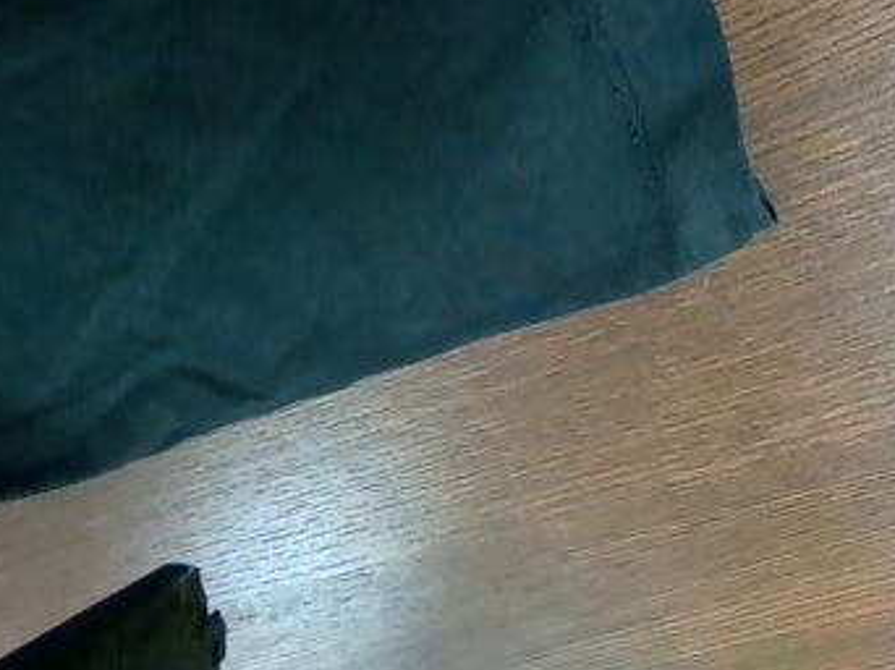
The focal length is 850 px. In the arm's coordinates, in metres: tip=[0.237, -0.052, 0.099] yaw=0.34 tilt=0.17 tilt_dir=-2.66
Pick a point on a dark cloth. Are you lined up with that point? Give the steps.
Dark cloth: pixel (234, 111)
Spot straight below the gripper: (644, 250)
Gap right in the picture ≈ -0.096 m
Gap up in the picture ≈ 0.026 m
Picture right, in the arm's axes = (cos(yaw), sin(yaw)) = (cos(0.34), sin(0.34)) = (0.943, 0.333)
Picture up, in the arm's axes = (-sin(yaw), cos(yaw)) = (-0.333, 0.943)
Move = gap right * picture right + gap up * picture up = -0.096 * (0.943, 0.333) + 0.026 * (-0.333, 0.943) = (-0.099, -0.007) m
Target = tip + move = (0.237, -0.052) + (-0.099, -0.007) = (0.138, -0.059) m
Length of the move = sqrt((-0.099)^2 + (-0.007)^2) = 0.099 m
Lined up (within 0.02 m)? 0.099 >= 0.02, so no
